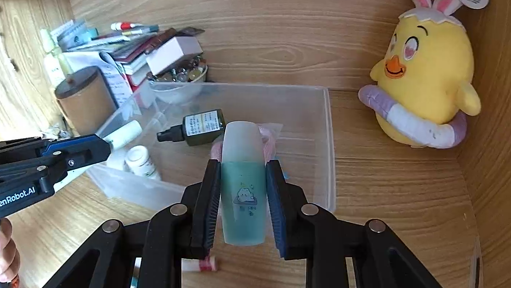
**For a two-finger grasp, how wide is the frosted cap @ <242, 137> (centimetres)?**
about 2.2 centimetres

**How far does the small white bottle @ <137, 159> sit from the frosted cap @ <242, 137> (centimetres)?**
about 15.1 centimetres

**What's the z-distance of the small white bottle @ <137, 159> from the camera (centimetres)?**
about 22.1 centimetres

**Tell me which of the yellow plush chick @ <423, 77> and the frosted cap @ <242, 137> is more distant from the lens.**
the yellow plush chick

